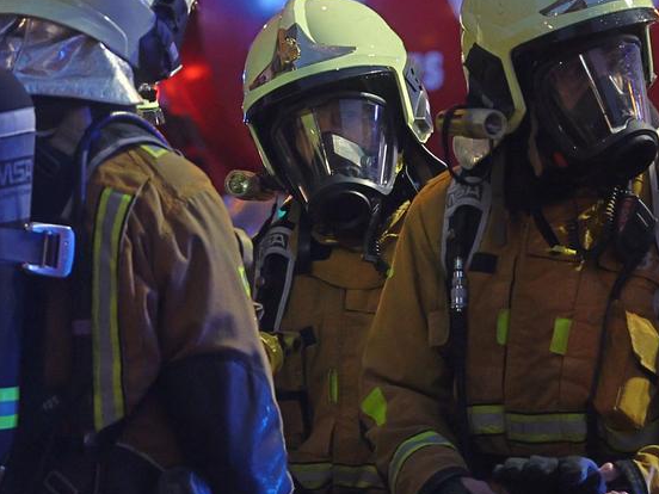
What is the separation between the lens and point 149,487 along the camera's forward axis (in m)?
6.06

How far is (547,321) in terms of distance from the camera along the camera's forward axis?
7092 millimetres

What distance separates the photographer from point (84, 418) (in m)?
6.06

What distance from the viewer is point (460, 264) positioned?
7253 millimetres

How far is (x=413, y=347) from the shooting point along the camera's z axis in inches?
289

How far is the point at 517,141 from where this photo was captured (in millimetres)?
7441

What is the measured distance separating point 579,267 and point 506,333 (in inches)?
6.5

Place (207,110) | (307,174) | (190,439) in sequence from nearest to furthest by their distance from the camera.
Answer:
(190,439) < (307,174) < (207,110)

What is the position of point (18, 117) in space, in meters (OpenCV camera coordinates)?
(-0.43, -0.18, 5.88)

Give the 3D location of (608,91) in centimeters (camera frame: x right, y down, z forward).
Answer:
(47, -26, 721)

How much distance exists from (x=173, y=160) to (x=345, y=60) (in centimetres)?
307

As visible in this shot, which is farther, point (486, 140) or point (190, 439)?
point (486, 140)

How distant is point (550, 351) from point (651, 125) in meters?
0.43

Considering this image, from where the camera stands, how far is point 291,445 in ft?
29.2

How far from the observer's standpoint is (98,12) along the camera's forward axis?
649 centimetres

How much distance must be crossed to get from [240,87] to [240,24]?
0.20 m

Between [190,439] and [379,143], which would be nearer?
[190,439]

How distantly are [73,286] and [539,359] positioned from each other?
123cm

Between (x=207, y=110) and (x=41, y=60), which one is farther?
(x=207, y=110)

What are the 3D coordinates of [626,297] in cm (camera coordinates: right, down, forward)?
(49, 8, 704)

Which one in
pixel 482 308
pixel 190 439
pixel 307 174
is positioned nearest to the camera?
pixel 190 439

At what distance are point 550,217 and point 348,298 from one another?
1.66 meters

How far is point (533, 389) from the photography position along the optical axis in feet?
23.3
